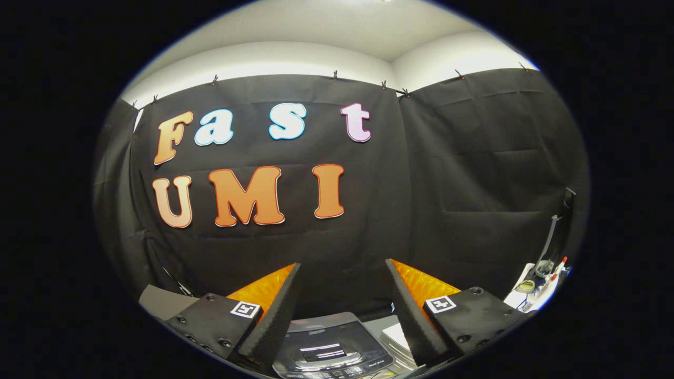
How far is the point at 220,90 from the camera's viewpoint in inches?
28.07

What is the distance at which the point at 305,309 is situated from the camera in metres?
0.899

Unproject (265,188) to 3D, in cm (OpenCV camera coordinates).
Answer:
(-38.7, -4.9, 82.1)

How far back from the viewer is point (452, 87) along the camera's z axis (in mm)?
754

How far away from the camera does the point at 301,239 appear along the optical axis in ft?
2.924

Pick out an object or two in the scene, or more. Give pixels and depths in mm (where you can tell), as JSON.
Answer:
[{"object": "booth wall", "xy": [474, 184], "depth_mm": 748}, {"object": "washing machine", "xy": [331, 350]}]

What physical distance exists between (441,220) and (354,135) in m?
0.806

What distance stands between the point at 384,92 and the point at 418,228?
1233mm

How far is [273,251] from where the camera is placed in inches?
33.29

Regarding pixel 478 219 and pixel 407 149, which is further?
pixel 407 149

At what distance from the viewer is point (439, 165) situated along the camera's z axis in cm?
92.7

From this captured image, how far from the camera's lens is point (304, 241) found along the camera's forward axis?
897 mm

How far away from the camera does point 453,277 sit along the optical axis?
0.796 metres

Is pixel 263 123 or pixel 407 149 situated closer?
pixel 263 123

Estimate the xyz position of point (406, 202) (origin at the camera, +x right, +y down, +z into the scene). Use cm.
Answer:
(42.6, 4.4, 107.5)

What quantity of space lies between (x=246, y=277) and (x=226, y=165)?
744mm

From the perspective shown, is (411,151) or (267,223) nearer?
(267,223)

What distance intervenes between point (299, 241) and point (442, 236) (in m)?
0.835
